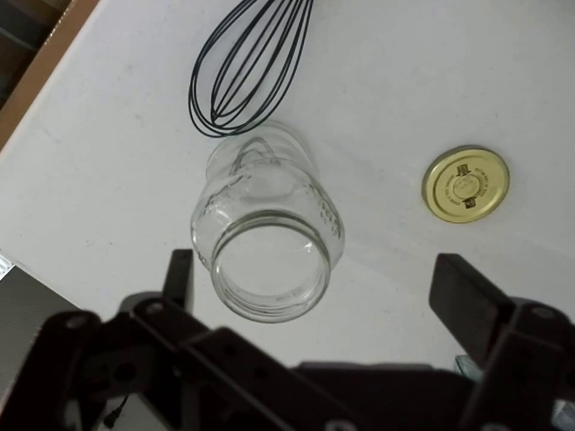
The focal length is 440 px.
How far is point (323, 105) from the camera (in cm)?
34.8
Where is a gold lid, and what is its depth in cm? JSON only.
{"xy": [466, 185], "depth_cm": 35.7}
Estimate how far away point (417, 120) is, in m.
0.348
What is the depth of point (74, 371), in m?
0.089
